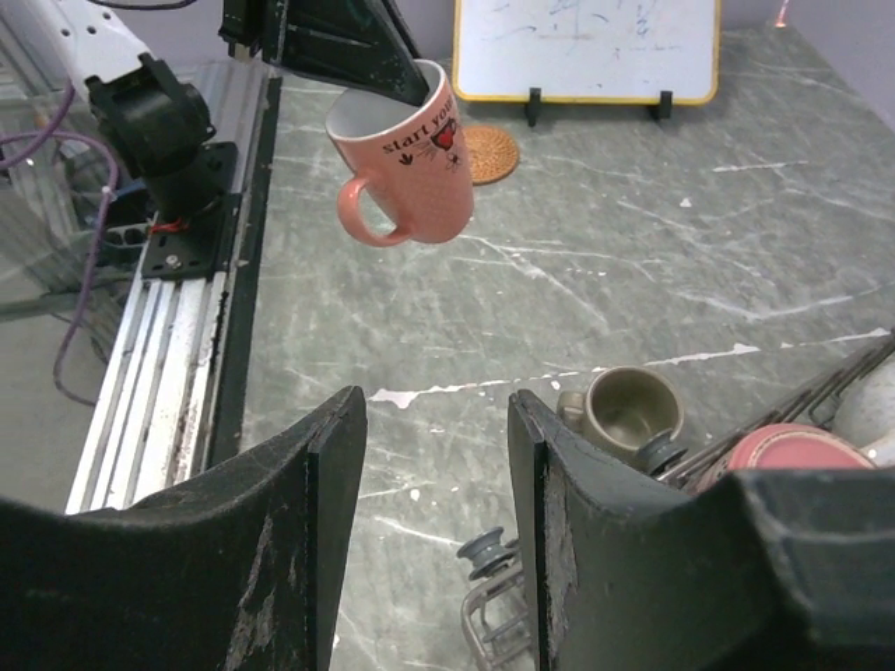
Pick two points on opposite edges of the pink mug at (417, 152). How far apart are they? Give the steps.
Real size ~ 6.3 cm
Edge pixels: (346, 163), (464, 146)
Size in pixels = sqrt((464 - 346)**2 + (163 - 146)**2) = 119 px
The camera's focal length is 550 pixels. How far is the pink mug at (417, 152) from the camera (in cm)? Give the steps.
Distance from the camera = focal length * real size / size in pixels = 550 * 6.3 / 119 = 29.1 cm
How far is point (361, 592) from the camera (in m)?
0.364
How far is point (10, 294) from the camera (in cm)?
103.2
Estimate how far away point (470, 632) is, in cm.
34.1
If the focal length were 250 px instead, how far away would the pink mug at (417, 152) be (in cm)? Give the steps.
Distance from the camera = focal length * real size / size in pixels = 250 * 6.3 / 119 = 13.2 cm
